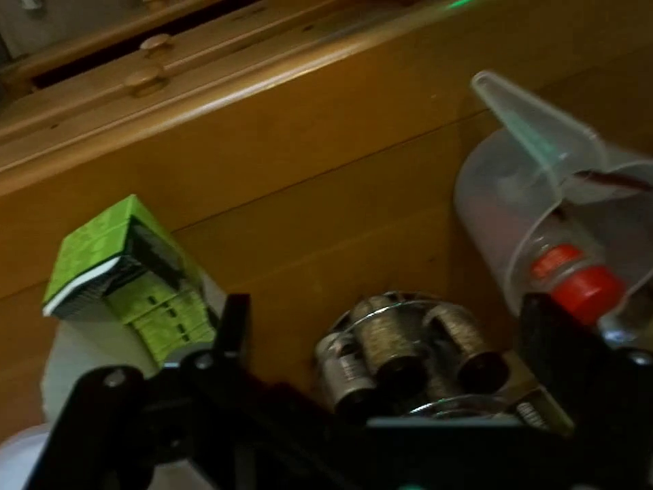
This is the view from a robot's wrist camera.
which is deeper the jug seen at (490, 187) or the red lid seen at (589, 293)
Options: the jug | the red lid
the jug
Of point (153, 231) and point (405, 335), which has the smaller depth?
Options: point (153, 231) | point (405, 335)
point (153, 231)
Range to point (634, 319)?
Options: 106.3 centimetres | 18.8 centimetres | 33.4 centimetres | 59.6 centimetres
59.6 centimetres
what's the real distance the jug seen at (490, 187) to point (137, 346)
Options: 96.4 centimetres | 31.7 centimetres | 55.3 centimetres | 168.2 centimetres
31.7 centimetres
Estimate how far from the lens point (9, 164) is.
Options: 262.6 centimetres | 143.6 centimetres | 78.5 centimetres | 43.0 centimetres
43.0 centimetres
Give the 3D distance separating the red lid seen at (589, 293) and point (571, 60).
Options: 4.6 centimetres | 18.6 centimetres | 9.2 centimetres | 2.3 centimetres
18.6 centimetres
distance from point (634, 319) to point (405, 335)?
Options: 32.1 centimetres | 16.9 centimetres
32.1 centimetres
